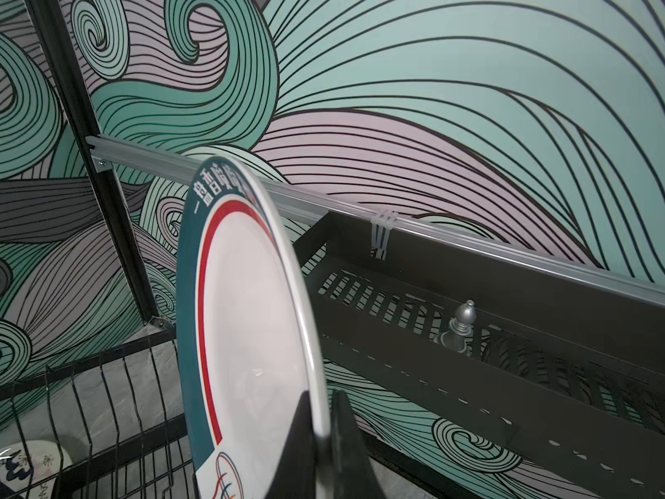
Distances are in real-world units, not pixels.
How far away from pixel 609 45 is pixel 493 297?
0.637ft

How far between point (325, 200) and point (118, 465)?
0.47 meters

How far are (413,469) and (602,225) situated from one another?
1.462ft

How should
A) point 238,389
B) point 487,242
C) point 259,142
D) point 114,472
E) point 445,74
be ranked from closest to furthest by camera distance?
point 238,389 → point 445,74 → point 487,242 → point 259,142 → point 114,472

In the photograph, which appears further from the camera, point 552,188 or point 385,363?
point 552,188

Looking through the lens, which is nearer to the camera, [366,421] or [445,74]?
[445,74]

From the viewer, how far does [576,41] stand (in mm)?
203

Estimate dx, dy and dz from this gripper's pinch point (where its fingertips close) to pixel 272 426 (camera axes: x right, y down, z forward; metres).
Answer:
(-0.025, 0.031, 0.041)

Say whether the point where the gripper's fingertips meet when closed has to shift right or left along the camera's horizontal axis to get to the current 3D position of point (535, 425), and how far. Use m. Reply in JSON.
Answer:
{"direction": "right", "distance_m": 0.123}

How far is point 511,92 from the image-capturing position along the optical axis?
232 millimetres

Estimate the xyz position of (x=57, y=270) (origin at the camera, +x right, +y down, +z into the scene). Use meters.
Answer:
(-0.517, 0.036, 0.506)

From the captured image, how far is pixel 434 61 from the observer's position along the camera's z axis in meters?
0.24

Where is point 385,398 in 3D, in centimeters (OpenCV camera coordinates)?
(8.6, 23.1, 47.4)

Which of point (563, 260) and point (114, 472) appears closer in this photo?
point (563, 260)

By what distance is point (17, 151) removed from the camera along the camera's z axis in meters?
0.42

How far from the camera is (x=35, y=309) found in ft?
1.61

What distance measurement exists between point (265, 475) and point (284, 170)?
300mm

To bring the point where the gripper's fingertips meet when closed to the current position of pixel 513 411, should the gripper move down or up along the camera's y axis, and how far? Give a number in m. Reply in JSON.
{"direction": "down", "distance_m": 0.041}

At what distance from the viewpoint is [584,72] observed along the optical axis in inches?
8.22

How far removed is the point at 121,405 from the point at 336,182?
54.8 cm

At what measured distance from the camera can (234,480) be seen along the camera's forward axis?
162 mm

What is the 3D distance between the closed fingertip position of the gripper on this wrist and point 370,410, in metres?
0.47

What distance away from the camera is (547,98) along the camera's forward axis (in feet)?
0.73

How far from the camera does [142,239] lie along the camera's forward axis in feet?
1.94

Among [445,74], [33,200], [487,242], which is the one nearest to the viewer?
[445,74]

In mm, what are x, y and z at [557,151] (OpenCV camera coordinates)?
(184, -76, 236)

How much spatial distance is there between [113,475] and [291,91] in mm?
561
